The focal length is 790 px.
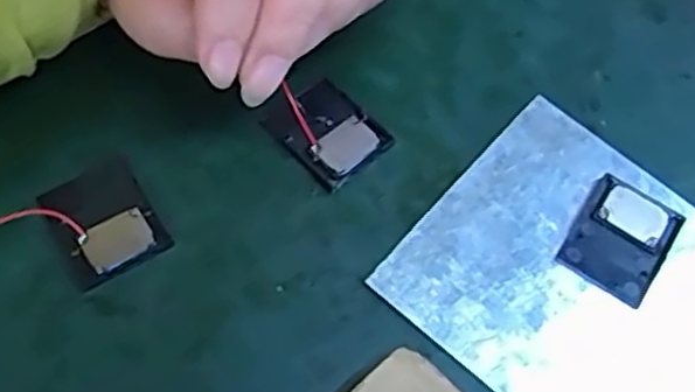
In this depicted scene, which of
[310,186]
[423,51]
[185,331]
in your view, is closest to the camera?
[185,331]

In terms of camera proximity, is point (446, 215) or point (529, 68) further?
point (529, 68)

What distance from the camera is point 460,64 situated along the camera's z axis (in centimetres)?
24.1

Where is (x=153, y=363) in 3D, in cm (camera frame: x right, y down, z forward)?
(-4.7, 4.1, 19.2)

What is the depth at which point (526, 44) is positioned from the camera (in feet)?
0.807

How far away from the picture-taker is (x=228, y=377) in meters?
0.191

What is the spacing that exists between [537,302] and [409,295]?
0.033 meters

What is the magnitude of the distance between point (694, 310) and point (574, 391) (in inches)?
1.65

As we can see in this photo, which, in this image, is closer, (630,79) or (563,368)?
(563,368)

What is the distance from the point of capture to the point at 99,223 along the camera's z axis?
204 millimetres

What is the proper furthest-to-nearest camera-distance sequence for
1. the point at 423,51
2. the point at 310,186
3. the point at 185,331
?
1. the point at 423,51
2. the point at 310,186
3. the point at 185,331

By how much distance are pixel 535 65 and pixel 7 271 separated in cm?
16.1

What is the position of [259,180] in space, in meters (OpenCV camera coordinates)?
(-0.024, -0.004, 0.218)

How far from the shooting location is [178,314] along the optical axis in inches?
7.78

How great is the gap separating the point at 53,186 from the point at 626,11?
186mm

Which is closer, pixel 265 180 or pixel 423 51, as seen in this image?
pixel 265 180

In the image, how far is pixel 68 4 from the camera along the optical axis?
7.76 inches

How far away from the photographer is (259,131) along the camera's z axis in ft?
0.739

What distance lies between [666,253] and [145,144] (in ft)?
0.479

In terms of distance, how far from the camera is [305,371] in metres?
0.193

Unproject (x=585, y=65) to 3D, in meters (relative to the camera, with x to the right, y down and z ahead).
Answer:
(0.074, -0.040, 0.245)

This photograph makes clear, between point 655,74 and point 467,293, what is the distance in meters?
0.101

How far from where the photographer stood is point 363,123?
0.735 ft
